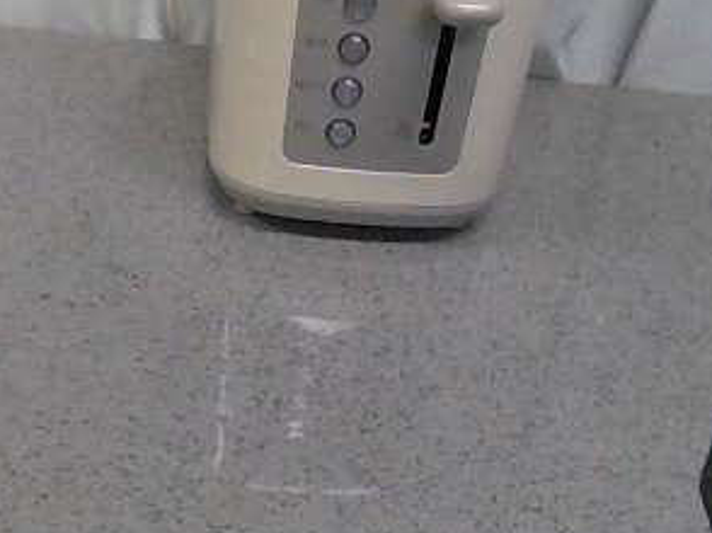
**Question:** Which lies at the greater depth: the spot at pixel x=107, y=347 or the spot at pixel x=710, y=18?
A. the spot at pixel x=107, y=347
B. the spot at pixel x=710, y=18
**Answer:** B. the spot at pixel x=710, y=18

**Question:** Which sits in front relative to the camera, the spot at pixel x=250, y=25 or the spot at pixel x=219, y=422?
A. the spot at pixel x=250, y=25
B. the spot at pixel x=219, y=422
**Answer:** B. the spot at pixel x=219, y=422

**Question:** farther from camera: the spot at pixel x=388, y=480 or the spot at pixel x=589, y=71?
A. the spot at pixel x=388, y=480
B. the spot at pixel x=589, y=71
**Answer:** B. the spot at pixel x=589, y=71

**Question:** the depth at the spot at pixel x=18, y=463?
A. 4.3 centimeters
B. 8.5 centimeters
C. 34.0 centimeters
D. 17.0 centimeters
**Answer:** C. 34.0 centimeters

**Question:** Between the spot at pixel x=388, y=480 and the spot at pixel x=107, y=347, what's the distance?
A. 7.1 centimeters
B. 13.1 centimeters
C. 3.9 centimeters
**Answer:** B. 13.1 centimeters

